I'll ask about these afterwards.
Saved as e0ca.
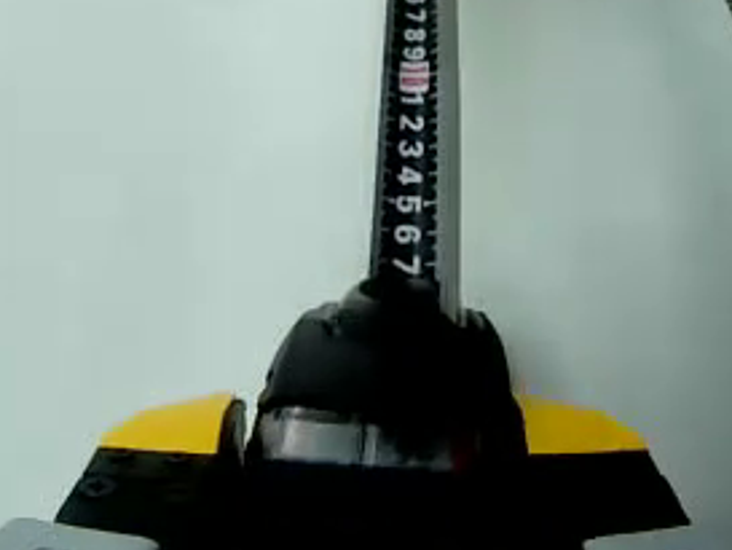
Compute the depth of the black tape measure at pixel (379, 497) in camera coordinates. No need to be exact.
Roughly 89 millimetres.
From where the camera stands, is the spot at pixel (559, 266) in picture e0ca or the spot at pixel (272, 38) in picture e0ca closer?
The spot at pixel (559, 266) in picture e0ca.
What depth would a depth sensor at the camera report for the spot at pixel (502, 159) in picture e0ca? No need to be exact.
Roughly 193 millimetres.
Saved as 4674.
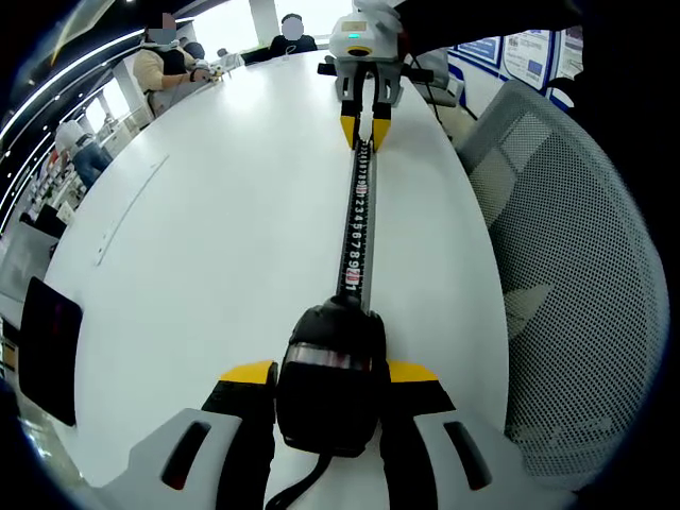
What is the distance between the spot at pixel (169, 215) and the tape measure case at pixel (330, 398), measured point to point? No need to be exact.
Roughly 332 millimetres.
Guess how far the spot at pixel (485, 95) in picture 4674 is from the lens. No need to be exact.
Roughly 1476 millimetres.
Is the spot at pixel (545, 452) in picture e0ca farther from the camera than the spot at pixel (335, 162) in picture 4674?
No.
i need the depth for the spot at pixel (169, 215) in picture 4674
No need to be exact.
Roughly 265 millimetres.
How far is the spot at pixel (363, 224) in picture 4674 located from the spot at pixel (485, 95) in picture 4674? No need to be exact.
Roughly 2599 millimetres.
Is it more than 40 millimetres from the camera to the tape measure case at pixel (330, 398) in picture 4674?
Yes.
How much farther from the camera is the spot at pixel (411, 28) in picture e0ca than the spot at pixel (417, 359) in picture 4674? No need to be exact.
58 millimetres.
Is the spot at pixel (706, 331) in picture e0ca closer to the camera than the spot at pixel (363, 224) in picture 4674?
Yes.
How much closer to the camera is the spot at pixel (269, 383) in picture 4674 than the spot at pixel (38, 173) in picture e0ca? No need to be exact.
134 millimetres.
